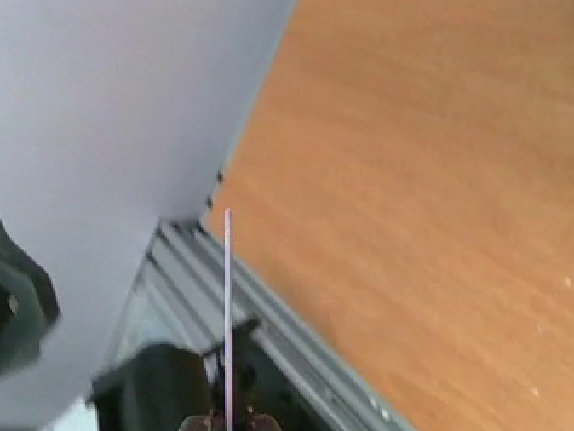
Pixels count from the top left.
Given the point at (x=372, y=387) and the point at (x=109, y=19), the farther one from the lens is the point at (x=109, y=19).
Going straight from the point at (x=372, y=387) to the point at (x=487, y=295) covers 11 centimeters.
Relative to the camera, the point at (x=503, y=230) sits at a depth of 41 centimeters.
